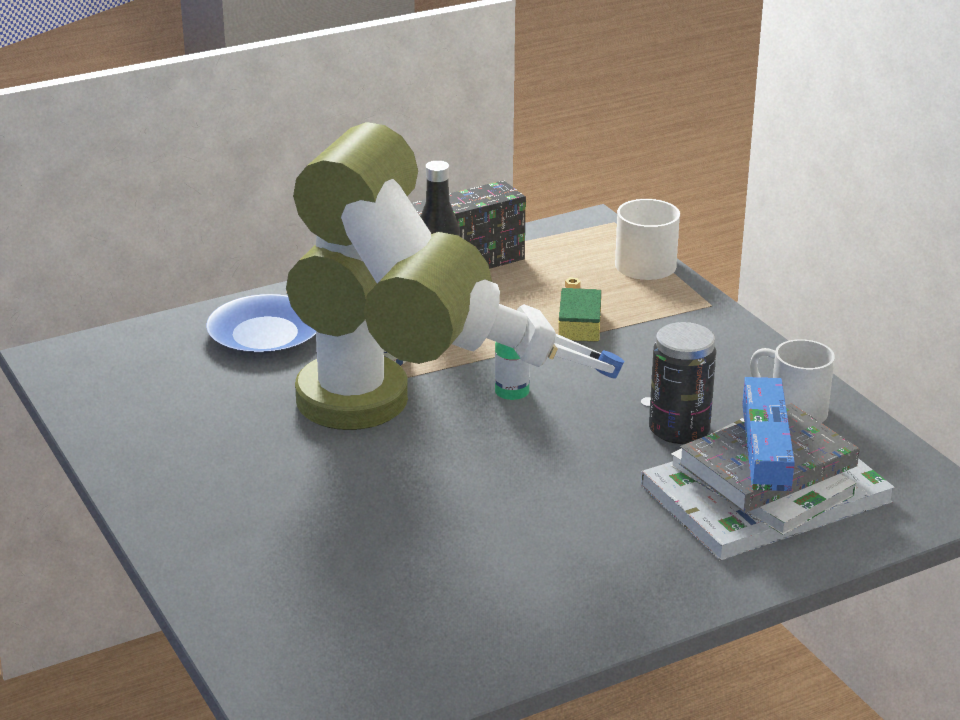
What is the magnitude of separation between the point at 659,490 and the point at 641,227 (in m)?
0.557

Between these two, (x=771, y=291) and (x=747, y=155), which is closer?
(x=771, y=291)

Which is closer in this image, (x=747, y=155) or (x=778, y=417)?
(x=778, y=417)

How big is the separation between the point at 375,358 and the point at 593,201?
2481mm

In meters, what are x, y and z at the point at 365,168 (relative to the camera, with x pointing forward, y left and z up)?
(2.142, 0.133, 0.223)

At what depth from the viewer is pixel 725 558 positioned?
6.858 ft

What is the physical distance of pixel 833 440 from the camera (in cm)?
218.3

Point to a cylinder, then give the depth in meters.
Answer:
[611, 361], 2.179 meters

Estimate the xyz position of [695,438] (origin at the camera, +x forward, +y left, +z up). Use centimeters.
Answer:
(228.6, -26.8, -9.7)

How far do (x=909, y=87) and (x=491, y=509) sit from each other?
3.031 feet

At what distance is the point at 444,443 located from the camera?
7.522ft

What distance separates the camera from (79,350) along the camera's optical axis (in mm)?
2485

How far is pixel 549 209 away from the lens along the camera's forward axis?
4684 millimetres

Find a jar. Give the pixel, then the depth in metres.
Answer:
[682, 382], 2.241 metres

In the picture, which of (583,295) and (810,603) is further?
(583,295)

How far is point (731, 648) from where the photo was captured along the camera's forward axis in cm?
320.5

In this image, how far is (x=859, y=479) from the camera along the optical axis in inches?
86.20

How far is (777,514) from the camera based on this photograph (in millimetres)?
2097

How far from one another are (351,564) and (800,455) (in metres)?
0.539
